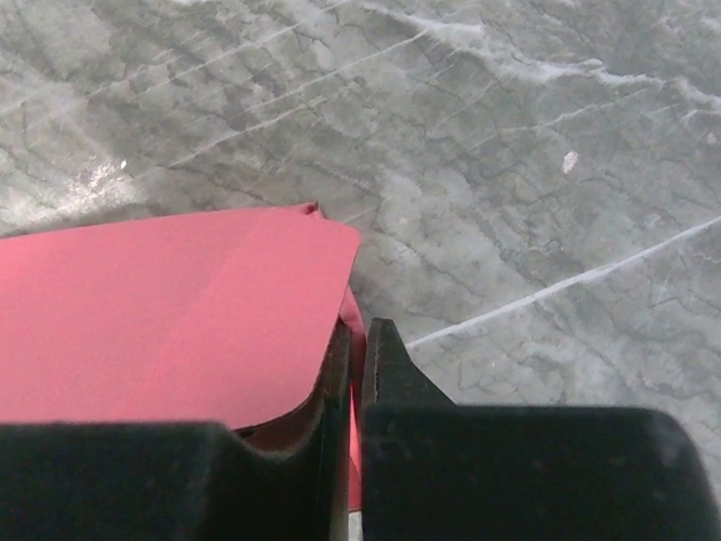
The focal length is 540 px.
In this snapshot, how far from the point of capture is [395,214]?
152 mm

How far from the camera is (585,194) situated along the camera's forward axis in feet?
0.49

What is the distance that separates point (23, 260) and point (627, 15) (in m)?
0.17

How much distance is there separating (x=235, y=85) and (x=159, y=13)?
0.03 m

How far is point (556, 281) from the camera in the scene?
15.7 cm

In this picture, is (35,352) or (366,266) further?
(366,266)

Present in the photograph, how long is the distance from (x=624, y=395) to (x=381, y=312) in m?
0.08

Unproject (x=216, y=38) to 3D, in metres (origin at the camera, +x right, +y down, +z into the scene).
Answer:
(-0.037, -0.060, 0.140)

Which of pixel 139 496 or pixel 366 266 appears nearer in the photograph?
pixel 139 496

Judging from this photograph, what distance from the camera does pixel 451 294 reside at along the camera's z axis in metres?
0.16

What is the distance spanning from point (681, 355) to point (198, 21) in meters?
0.17

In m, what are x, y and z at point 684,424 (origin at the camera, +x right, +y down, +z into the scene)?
(0.105, 0.050, 0.170)

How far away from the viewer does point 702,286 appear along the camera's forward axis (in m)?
0.16

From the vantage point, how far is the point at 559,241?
0.15 meters

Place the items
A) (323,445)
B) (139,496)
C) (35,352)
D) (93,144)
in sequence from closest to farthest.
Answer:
(139,496), (323,445), (35,352), (93,144)

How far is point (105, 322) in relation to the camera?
12.8 cm

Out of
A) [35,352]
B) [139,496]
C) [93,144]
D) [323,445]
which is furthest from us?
[93,144]

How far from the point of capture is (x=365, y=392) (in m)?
0.09

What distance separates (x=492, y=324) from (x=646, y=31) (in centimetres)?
9.0

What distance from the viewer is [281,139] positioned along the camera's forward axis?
14.7 centimetres

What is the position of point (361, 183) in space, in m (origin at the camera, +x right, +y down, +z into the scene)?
(0.000, -0.024, 0.150)

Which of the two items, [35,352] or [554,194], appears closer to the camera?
[35,352]

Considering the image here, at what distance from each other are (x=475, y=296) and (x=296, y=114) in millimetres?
72
